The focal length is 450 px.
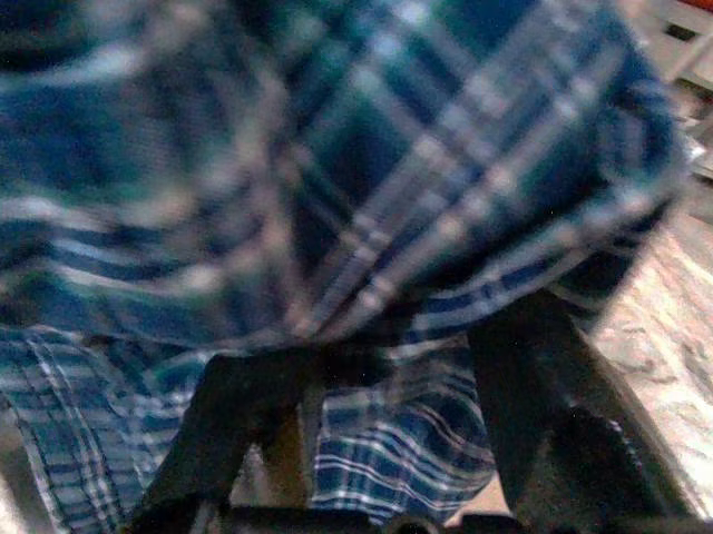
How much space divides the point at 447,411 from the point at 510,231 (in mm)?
56

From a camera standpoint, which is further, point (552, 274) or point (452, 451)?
point (452, 451)

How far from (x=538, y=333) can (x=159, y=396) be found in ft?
0.252

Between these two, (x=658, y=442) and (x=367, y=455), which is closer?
(x=658, y=442)

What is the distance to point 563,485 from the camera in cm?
6.1

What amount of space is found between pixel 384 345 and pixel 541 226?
30 millimetres

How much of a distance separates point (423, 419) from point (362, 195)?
67 millimetres

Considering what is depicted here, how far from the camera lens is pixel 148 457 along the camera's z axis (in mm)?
113

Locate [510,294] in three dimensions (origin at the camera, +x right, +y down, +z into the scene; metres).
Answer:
(0.021, 0.005, 0.061)

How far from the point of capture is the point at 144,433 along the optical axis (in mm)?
104

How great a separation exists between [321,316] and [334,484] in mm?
85

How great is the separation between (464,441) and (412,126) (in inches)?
3.01

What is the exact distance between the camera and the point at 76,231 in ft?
0.182

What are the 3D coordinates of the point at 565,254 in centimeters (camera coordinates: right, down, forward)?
(2.8, -0.1, 6.1)

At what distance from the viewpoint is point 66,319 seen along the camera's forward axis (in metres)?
0.062

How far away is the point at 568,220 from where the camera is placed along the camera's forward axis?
62mm

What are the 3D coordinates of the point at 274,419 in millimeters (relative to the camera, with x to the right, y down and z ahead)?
(-11, 21, 61)

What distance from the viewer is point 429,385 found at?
0.317 ft

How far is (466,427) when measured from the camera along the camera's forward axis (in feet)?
0.338

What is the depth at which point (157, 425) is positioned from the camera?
0.329 ft

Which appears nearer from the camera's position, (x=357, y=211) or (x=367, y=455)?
(x=357, y=211)
